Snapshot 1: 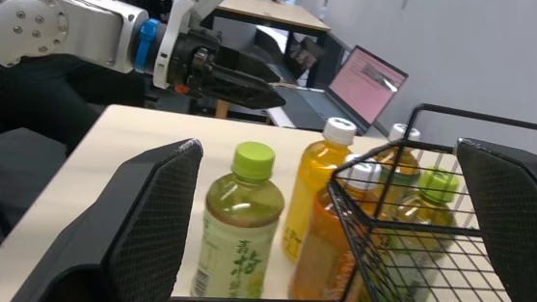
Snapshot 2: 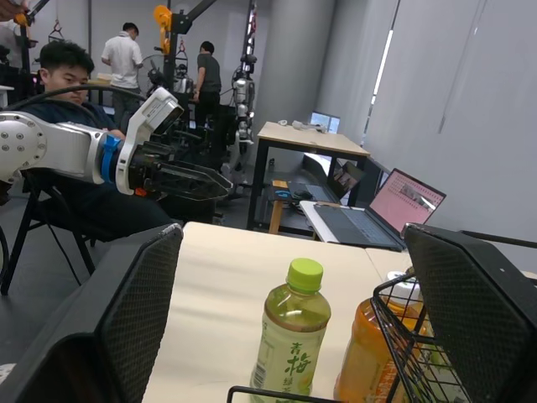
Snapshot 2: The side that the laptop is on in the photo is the right.
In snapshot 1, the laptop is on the right.
